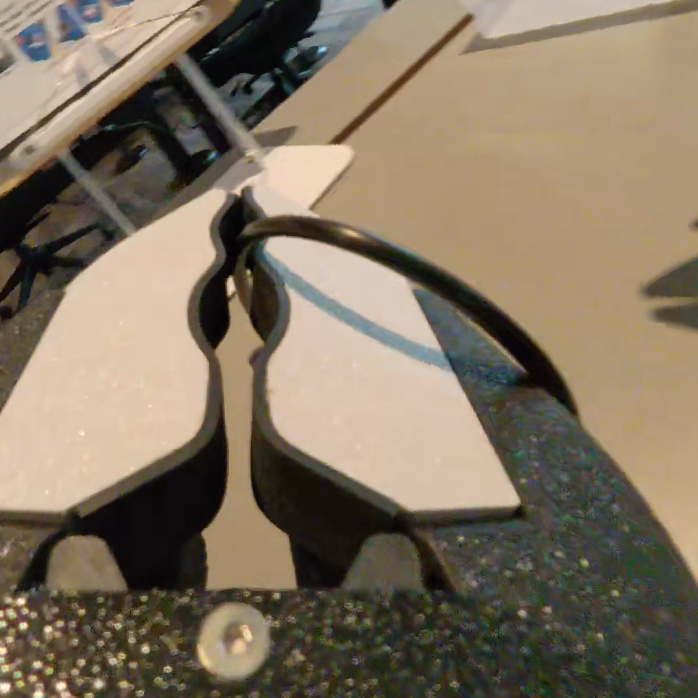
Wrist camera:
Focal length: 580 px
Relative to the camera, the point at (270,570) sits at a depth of 11.4in.
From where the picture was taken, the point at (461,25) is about 23.3in away.
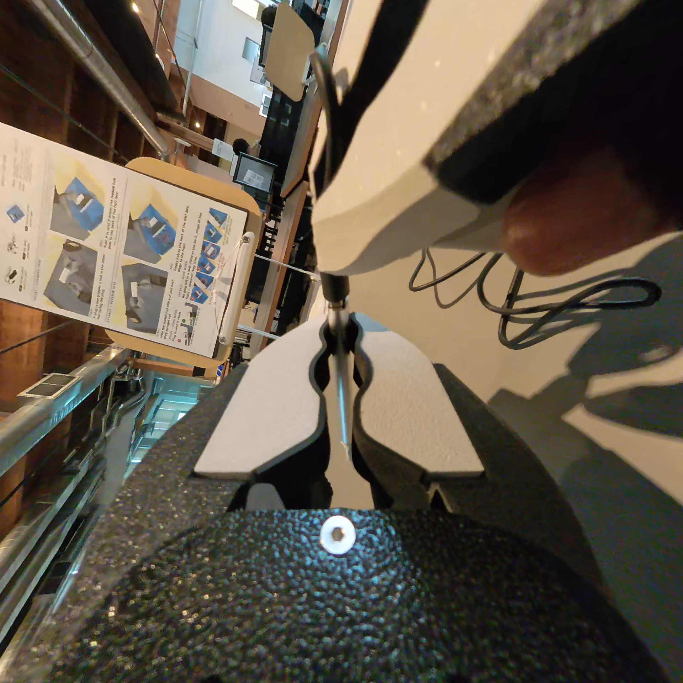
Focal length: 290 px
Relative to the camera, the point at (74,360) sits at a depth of 193.1in.
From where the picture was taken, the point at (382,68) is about 2.4in away.
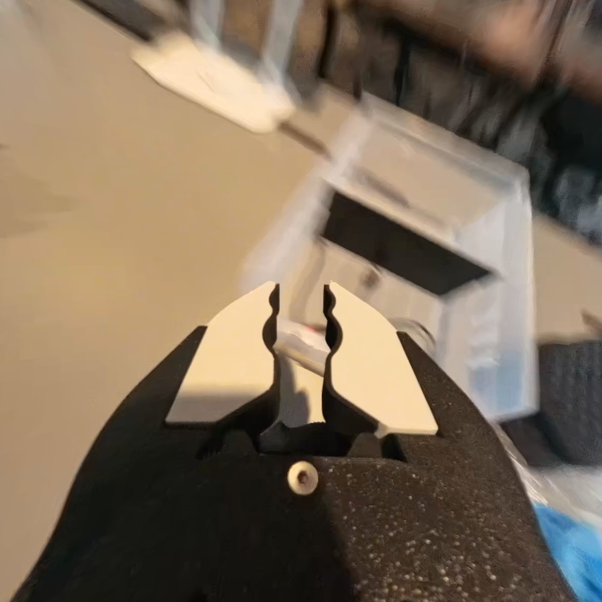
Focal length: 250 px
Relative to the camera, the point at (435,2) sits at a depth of 41.5in.
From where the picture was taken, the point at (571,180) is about 76.2in away.
